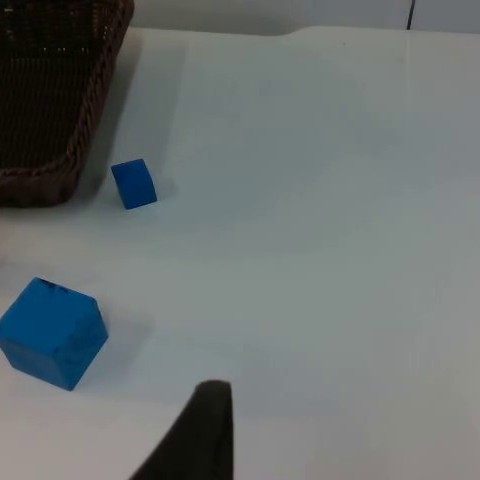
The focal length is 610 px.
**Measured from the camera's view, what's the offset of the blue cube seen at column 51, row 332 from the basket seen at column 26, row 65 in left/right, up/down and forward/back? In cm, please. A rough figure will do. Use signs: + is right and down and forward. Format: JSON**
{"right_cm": 12, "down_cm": 26, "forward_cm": -27}

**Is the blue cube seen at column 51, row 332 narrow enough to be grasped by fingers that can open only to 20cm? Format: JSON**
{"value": true}

